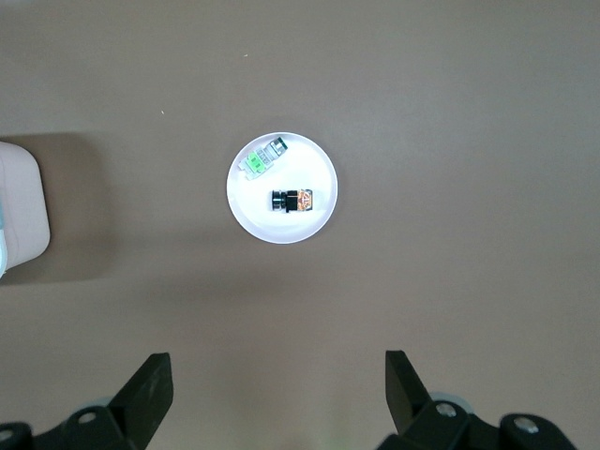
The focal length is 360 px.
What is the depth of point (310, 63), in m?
0.591
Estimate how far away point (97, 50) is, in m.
0.591
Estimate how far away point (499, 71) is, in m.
0.589
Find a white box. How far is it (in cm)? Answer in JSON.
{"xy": [25, 230], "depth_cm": 55.9}
